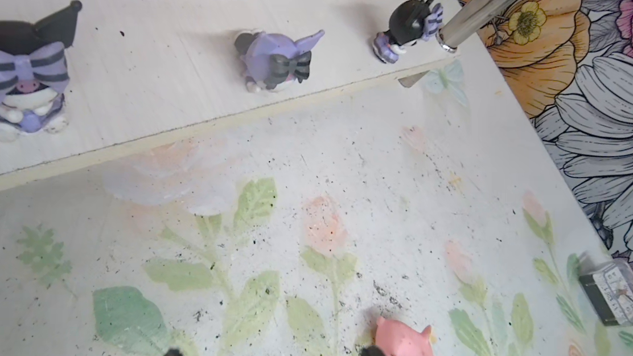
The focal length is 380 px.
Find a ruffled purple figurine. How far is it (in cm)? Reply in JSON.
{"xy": [275, 57], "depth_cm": 22.2}
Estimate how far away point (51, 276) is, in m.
0.215
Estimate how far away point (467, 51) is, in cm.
59.6
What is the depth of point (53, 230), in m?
0.225
